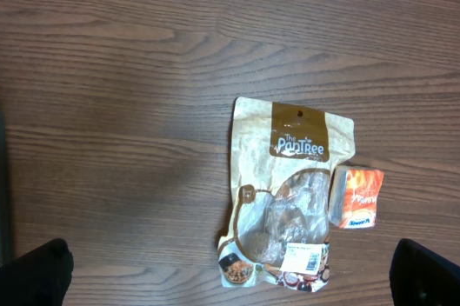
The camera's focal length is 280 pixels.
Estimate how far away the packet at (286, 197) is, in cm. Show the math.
Physical span ≈ 21.3 cm
Edge pixels: (276, 283), (297, 106)
Apparent span = sqrt((297 - 276)^2 + (283 - 106)^2) = 178 px
Depth = focal length * physical span / apparent span = 280 * 21.3 / 178 = 33.5 cm
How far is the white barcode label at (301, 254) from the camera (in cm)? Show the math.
Physical span ≈ 3.5 cm
Edge pixels: (299, 272), (303, 244)
Apparent span = sqrt((303 - 299)^2 + (272 - 244)^2) = 28 px
Depth = focal length * physical span / apparent span = 280 * 3.5 / 28 = 35.0 cm
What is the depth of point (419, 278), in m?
0.080
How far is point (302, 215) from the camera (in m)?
0.336
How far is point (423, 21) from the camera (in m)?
0.347
